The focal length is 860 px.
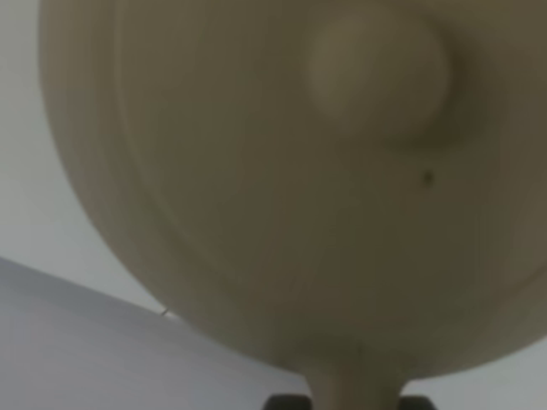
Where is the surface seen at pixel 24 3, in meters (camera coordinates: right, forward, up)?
(-0.077, 0.275, 0.062)

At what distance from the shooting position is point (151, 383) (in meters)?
0.399

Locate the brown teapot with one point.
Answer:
(378, 103)

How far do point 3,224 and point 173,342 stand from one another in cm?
9.0

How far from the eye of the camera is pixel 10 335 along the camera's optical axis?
38.6 centimetres

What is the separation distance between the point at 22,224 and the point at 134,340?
75mm

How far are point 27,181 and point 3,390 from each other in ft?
0.355

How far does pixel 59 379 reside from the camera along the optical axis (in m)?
0.394

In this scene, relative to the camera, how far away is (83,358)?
0.393 m

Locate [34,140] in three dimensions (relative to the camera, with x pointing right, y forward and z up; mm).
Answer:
(-86, 320, 23)

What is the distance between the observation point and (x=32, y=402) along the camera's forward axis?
0.394m

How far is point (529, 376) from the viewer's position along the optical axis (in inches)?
14.15

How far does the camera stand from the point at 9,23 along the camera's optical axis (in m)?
0.282

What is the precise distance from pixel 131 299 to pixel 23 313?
4.7cm

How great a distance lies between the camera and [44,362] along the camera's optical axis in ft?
1.284
